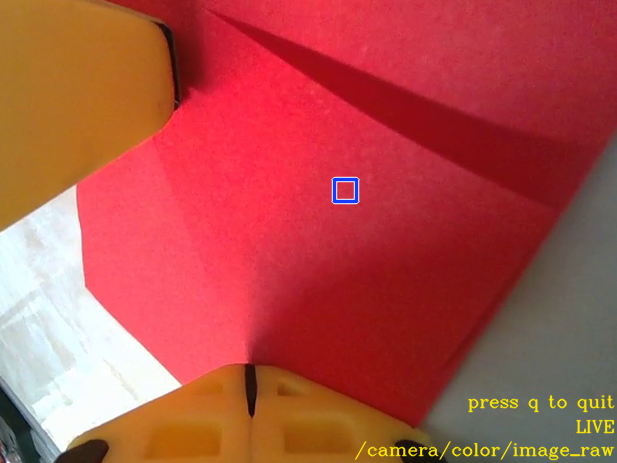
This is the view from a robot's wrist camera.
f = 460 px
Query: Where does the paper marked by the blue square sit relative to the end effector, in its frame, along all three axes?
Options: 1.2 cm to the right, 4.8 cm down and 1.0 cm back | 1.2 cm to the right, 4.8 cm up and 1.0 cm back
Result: 1.2 cm to the right, 4.8 cm up and 1.0 cm back
